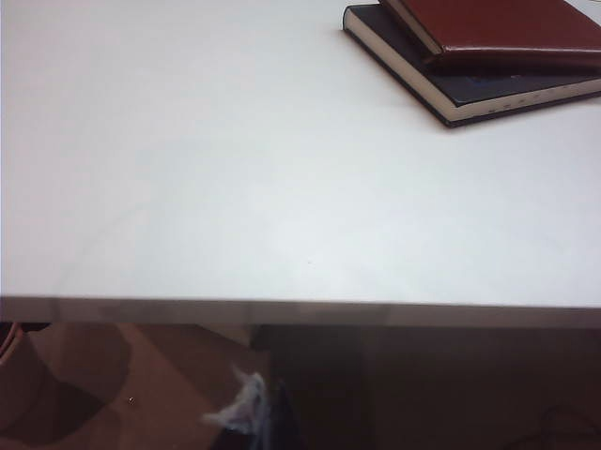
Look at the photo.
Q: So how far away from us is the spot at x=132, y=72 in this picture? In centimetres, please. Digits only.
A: 33.6
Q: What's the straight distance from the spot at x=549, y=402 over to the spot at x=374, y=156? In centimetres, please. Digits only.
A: 98.6
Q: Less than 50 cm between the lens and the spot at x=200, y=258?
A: Yes.
